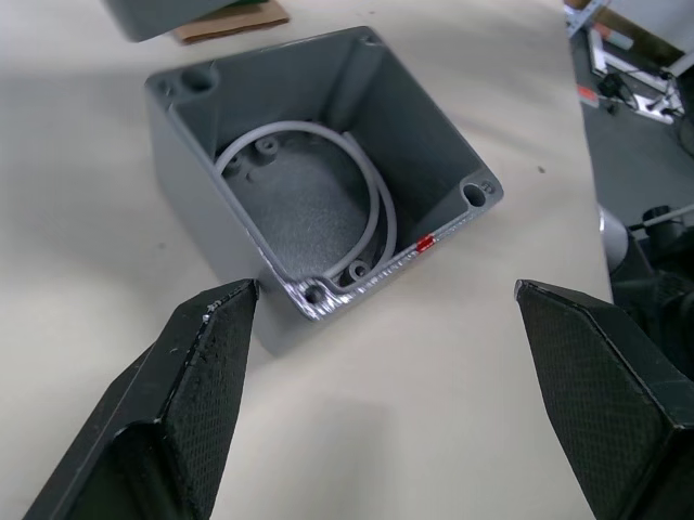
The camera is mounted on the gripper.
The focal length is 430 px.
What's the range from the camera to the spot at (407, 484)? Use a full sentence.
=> Seen from the camera, the spot at (407, 484) lies at a depth of 12.2cm.
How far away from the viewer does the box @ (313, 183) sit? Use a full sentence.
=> From the viewpoint of this photo, the box @ (313, 183) is 15.1cm away.
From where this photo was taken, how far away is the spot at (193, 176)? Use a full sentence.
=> Seen from the camera, the spot at (193, 176) lies at a depth of 10.4cm.
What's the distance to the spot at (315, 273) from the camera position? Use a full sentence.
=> From the lens, the spot at (315, 273) is about 13.8cm away.
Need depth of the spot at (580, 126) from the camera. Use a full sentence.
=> Judging by eye, the spot at (580, 126) is 23.6cm from the camera.
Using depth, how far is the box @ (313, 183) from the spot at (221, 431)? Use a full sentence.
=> The direct distance between the box @ (313, 183) and the spot at (221, 431) works out to 9.6cm.
